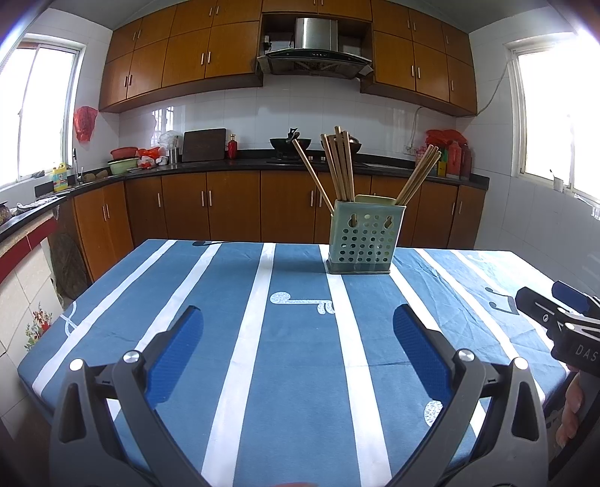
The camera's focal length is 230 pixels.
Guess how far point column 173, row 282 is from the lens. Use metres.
0.37 m

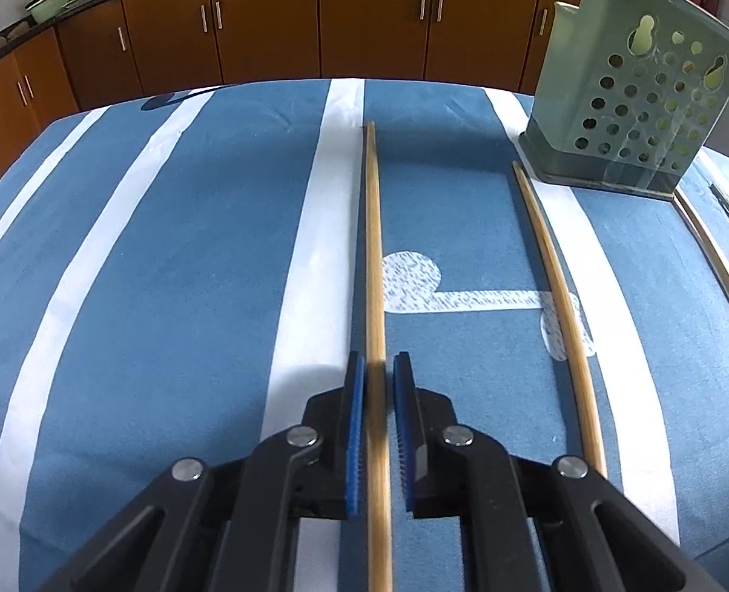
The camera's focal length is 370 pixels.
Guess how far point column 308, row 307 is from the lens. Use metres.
0.15 m

